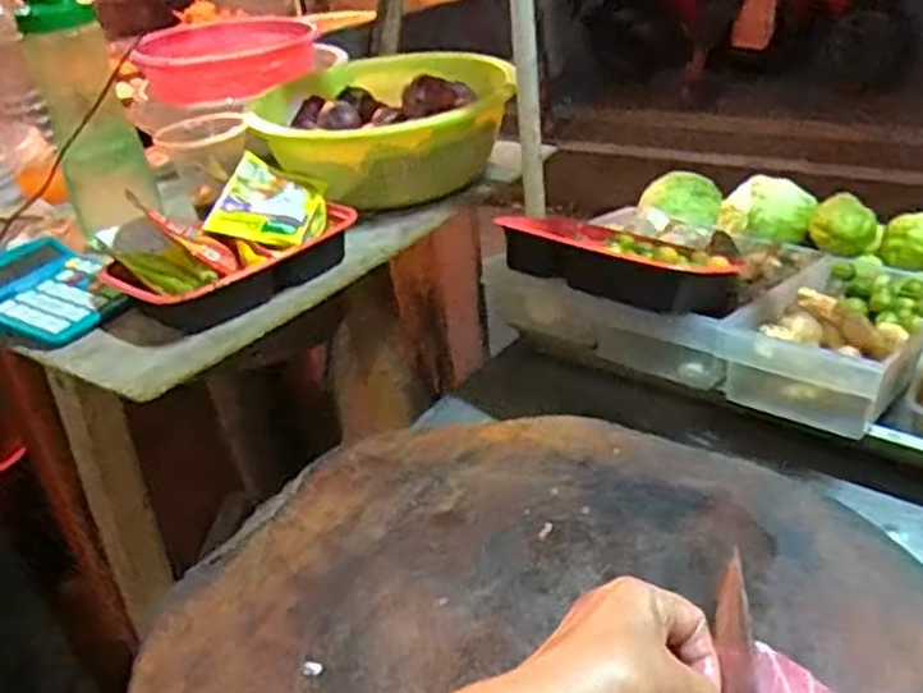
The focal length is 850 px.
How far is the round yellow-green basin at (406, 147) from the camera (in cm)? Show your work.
Endpoints: (246, 128), (515, 94)
Physical span ≈ 30.7 cm
Span in pixels = √((515 − 246)² + (128 − 94)²) = 271 px
Distance from the camera = focal length × physical span ÷ span in pixels = 850 × 30.7 ÷ 271 = 96.3 cm
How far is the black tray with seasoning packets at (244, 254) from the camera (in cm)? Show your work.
Endpoints: (120, 292), (349, 207)
Physical span ≈ 22.8 cm
Span in pixels = √((349 − 120)² + (292 − 207)²) = 244 px
Distance from the camera = focal length × physical span ÷ span in pixels = 850 × 22.8 ÷ 244 = 79.4 cm
